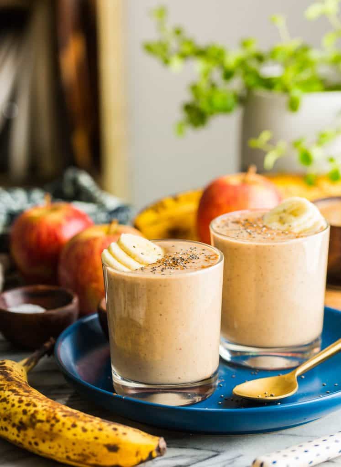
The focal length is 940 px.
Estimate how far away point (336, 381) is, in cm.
63.0
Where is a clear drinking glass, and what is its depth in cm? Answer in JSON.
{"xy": [165, 331], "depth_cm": 58.9}
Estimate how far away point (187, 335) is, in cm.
59.2
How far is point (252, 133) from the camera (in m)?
0.98
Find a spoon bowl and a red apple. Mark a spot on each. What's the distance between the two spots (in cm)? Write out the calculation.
Spoon bowl: at (268, 387), depth ≈ 61.0 cm
Red apple: at (89, 263), depth ≈ 76.4 cm
Offset in the image plane ≈ 15.0 cm
Depth offset = 76.4 − 61.0 = 15.4 cm
Total distance = √(offset in the image plane² + depth offset²) = √(15.0² + 15.4²) = 21.5 cm
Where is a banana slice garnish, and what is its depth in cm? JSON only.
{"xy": [296, 216], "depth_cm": 65.7}
